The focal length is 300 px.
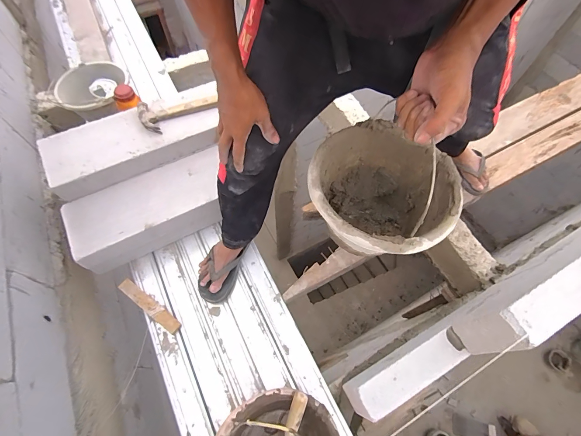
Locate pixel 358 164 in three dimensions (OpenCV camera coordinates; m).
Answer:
(0.144, -0.114, 0.644)

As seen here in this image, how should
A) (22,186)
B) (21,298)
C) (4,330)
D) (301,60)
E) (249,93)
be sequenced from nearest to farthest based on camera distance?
1. (249,93)
2. (301,60)
3. (4,330)
4. (21,298)
5. (22,186)

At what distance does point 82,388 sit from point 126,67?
1.35 metres

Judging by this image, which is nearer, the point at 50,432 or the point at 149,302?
the point at 50,432

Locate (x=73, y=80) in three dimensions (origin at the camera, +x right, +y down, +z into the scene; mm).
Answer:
(-834, -527, 1165)

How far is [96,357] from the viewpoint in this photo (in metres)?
1.02

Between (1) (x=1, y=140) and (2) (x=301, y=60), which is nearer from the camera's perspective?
(2) (x=301, y=60)

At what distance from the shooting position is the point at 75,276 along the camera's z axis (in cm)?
107.7

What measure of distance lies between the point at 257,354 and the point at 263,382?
7.5 centimetres

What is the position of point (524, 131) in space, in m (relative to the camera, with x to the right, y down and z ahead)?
(0.969, -0.357, 1.255)

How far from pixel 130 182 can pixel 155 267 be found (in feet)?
0.95

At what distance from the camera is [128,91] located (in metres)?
1.08

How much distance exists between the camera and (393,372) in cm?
69.2

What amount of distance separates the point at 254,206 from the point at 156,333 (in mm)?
496

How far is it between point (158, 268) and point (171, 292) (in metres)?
0.10

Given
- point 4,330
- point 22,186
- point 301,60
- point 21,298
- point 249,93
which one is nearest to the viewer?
point 249,93

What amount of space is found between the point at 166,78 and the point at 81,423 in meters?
1.38

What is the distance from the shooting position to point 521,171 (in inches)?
45.27

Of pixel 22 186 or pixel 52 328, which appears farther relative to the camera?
pixel 22 186

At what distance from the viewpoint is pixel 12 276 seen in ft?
2.62

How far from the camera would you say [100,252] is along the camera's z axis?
880mm

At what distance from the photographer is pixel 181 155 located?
40.22 inches

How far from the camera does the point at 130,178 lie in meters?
0.98
